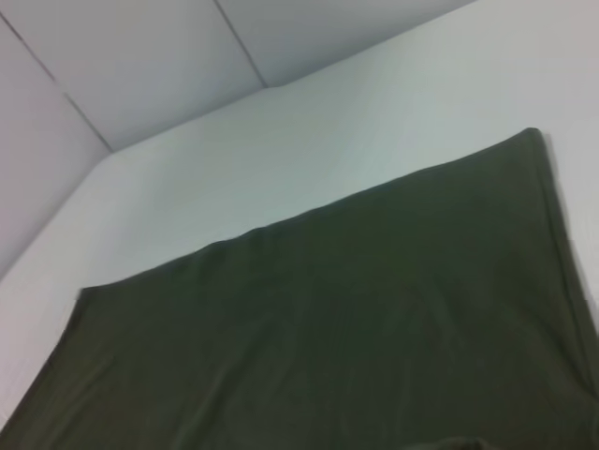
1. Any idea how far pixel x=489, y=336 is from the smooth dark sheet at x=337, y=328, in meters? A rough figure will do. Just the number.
0.11
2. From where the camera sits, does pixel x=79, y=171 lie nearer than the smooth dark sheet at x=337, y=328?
No
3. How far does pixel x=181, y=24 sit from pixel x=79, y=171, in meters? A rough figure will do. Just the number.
0.36
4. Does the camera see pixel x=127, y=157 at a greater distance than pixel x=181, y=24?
Yes
